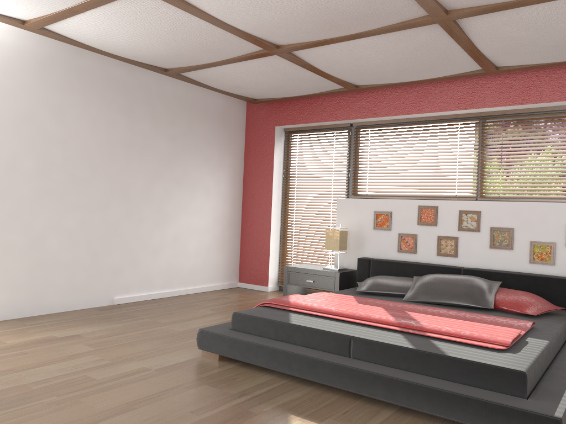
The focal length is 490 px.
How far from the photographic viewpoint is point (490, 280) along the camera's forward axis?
408 centimetres

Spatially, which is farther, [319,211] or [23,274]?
[319,211]

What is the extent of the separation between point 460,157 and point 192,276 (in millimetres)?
3298

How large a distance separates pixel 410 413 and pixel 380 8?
2438mm

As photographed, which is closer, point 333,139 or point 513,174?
point 513,174

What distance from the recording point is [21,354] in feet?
10.6

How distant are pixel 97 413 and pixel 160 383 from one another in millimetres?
471

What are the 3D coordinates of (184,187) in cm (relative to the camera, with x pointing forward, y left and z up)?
(569, 114, 29)

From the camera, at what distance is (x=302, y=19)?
3313mm

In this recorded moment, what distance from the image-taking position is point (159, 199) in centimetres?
539

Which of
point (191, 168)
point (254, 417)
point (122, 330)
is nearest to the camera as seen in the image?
point (254, 417)

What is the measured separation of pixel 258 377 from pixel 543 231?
114 inches

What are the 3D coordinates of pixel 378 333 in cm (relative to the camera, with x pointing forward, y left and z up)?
(293, -57, -72)

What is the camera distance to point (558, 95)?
4355 millimetres

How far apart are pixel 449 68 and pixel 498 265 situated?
6.07ft

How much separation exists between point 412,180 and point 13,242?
3.95m

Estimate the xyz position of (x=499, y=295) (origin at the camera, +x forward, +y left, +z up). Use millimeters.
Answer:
(3907, -1729, -663)

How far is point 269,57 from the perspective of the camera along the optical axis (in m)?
4.35

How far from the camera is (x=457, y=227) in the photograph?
4744 mm

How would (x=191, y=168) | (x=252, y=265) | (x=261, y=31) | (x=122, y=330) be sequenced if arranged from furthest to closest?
(x=252, y=265) → (x=191, y=168) → (x=122, y=330) → (x=261, y=31)

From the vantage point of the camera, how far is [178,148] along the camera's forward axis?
5591 millimetres

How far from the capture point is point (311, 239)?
6.05 metres

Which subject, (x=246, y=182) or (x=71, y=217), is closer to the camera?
(x=71, y=217)
